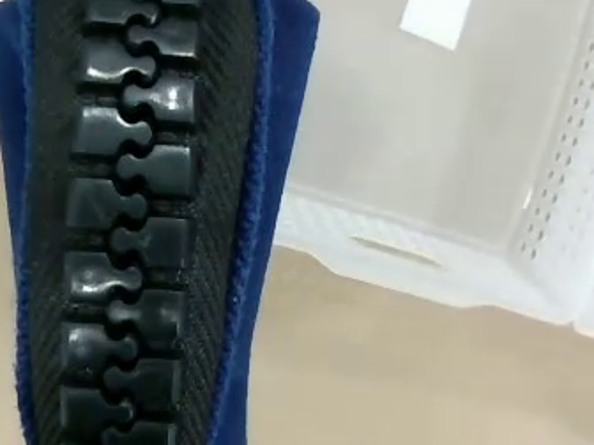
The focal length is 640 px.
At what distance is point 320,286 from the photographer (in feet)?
1.285

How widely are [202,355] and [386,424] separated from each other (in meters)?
0.359

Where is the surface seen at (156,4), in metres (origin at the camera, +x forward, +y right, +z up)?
(0.063, -0.014, 0.023)

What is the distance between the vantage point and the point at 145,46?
0.202 feet

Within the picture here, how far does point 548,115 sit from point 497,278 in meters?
0.101

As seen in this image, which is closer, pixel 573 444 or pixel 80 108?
pixel 80 108

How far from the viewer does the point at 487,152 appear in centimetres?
37.1

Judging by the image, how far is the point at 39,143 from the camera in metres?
0.063

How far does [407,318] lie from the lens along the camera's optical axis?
0.387 m

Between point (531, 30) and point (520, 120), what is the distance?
54 millimetres

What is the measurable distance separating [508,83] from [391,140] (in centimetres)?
7.8

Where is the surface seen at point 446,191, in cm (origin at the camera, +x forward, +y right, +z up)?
(37.7, 8.9, 1.9)

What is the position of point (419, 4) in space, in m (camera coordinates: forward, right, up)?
(0.355, 0.073, 0.125)

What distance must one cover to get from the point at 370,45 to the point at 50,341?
330 millimetres

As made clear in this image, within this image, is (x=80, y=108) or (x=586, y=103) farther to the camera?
(x=586, y=103)

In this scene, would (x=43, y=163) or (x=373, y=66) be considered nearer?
(x=43, y=163)

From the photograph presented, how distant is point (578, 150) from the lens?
0.364m

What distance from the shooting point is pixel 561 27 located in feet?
1.152

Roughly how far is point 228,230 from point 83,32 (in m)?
0.026

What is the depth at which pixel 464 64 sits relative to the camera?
362 mm

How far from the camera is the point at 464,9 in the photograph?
1.166ft
